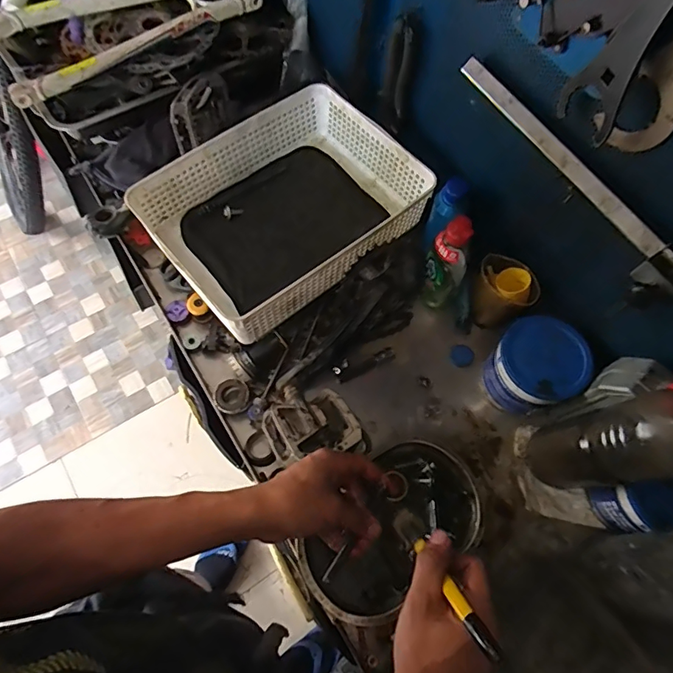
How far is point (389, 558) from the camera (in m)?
0.526
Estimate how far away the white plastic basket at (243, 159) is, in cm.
64.2
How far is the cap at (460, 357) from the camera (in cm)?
64.8
